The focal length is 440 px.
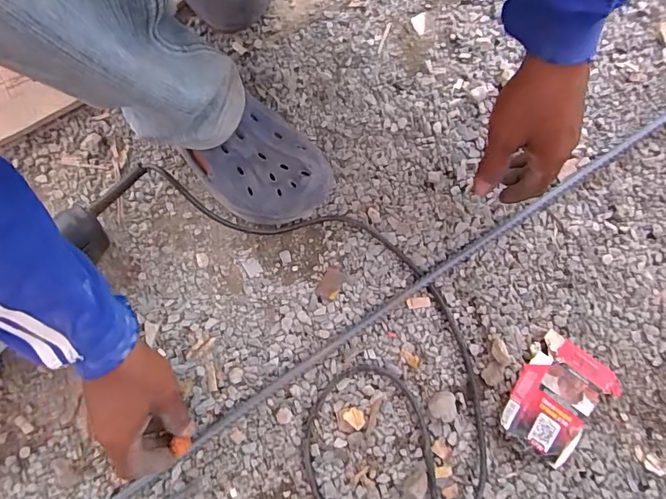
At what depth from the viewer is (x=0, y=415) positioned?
1.501 feet

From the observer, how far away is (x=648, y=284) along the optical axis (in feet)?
1.516

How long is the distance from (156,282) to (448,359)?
0.320 meters

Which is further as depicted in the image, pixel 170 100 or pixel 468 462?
pixel 468 462

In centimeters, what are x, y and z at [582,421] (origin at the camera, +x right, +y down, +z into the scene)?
(24.5, 16.8, 43.5)

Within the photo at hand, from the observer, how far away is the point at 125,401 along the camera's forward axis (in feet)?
1.226

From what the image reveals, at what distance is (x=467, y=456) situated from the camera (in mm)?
433

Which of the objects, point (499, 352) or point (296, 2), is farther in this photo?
point (296, 2)

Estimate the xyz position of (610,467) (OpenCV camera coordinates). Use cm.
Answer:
(26.7, 20.9, 42.6)

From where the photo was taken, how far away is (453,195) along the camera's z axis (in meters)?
0.492

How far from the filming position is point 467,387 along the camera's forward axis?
0.449 metres

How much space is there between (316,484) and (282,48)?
484 mm

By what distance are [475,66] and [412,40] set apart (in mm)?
81

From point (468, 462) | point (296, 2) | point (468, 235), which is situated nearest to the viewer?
point (468, 462)

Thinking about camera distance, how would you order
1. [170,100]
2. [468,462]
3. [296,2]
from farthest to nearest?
[296,2] > [468,462] > [170,100]

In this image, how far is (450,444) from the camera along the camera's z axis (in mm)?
435

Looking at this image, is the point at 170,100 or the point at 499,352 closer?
the point at 170,100

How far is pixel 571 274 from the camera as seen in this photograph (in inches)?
18.30

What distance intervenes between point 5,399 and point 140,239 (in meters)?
0.212

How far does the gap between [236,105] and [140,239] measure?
0.607ft

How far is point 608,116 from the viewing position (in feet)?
1.644

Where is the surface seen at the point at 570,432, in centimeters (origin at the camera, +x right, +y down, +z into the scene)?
(23.1, 17.8, 43.1)

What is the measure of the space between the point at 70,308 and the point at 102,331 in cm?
2.9
